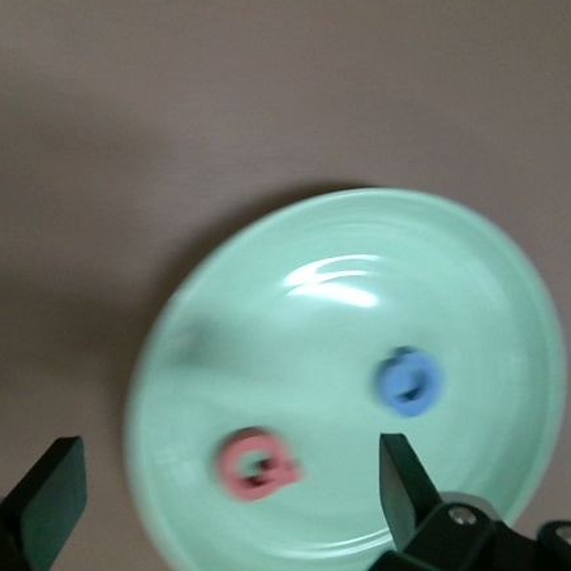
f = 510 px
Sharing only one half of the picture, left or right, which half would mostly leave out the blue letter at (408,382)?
left

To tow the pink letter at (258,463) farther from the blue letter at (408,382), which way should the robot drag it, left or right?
left

